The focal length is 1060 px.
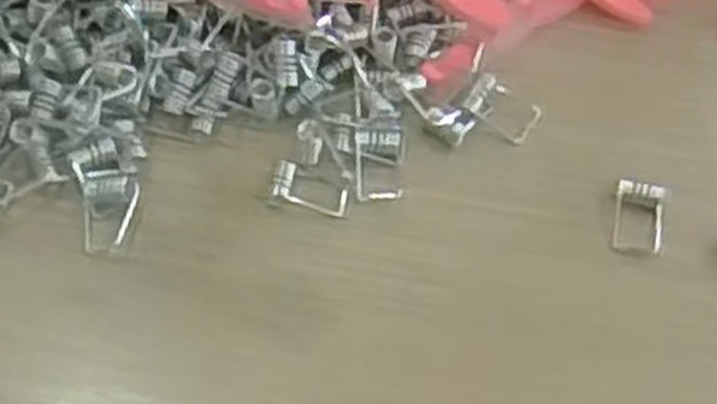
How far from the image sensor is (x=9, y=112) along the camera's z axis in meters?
0.305

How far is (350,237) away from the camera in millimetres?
303

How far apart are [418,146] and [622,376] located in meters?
0.089

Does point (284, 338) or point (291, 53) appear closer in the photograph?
point (284, 338)

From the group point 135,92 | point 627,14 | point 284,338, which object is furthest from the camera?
point 627,14

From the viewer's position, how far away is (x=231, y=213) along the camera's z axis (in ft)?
1.000

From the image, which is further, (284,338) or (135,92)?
(135,92)

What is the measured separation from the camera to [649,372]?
28.5 centimetres

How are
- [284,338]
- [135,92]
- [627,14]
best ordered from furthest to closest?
[627,14], [135,92], [284,338]

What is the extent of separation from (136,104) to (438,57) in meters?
0.094

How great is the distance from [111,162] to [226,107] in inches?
1.51

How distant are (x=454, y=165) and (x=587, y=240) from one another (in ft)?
0.146

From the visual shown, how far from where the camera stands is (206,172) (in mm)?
312

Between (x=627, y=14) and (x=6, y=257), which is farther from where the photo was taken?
(x=627, y=14)

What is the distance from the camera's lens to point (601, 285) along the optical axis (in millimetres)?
298

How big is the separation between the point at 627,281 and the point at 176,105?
0.140 meters

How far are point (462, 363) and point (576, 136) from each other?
0.084 metres

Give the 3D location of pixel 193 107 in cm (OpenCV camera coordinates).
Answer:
(-5.0, -2.9, 31.6)

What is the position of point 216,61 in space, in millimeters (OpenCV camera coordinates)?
(-43, -42, 315)

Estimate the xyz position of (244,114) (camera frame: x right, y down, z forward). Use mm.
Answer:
(-35, -27, 319)

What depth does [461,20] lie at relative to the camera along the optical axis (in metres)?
0.336

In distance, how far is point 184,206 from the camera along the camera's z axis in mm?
305

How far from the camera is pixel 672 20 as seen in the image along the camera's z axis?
1.143 feet
